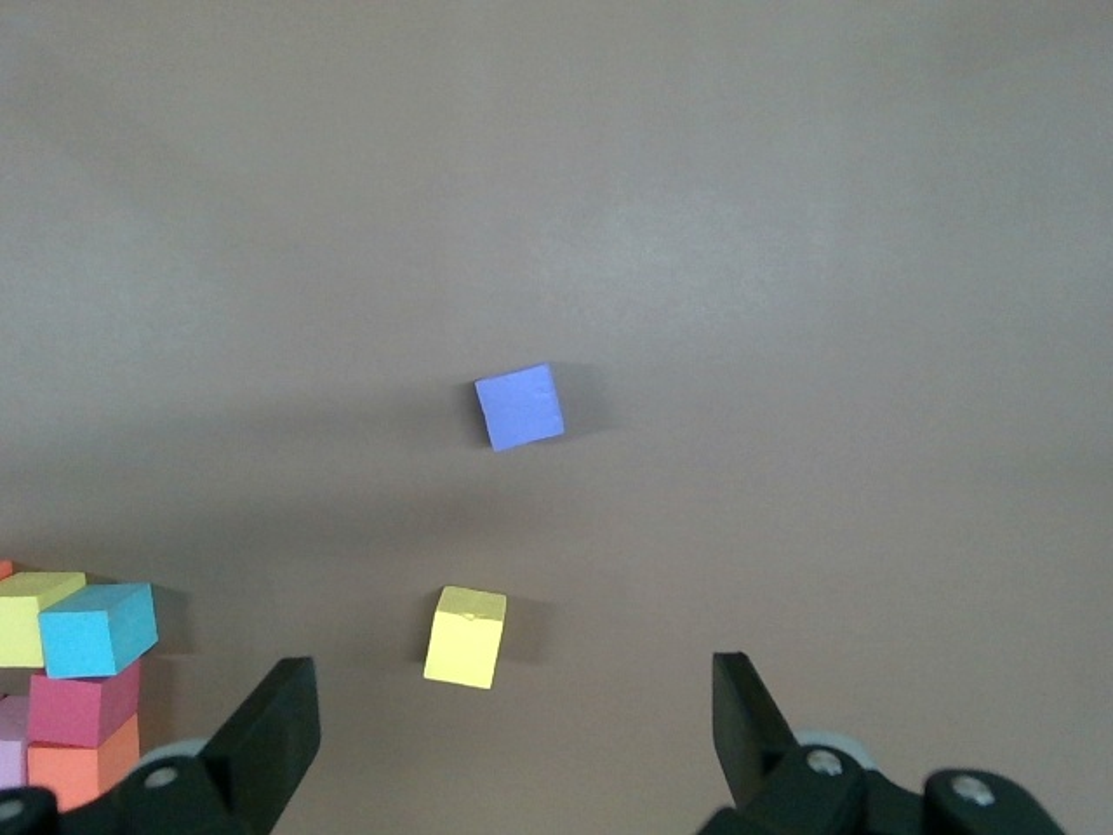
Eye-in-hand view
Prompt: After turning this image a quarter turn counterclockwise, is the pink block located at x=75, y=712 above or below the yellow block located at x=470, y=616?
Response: below

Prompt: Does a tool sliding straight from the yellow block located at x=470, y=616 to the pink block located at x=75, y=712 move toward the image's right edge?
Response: no

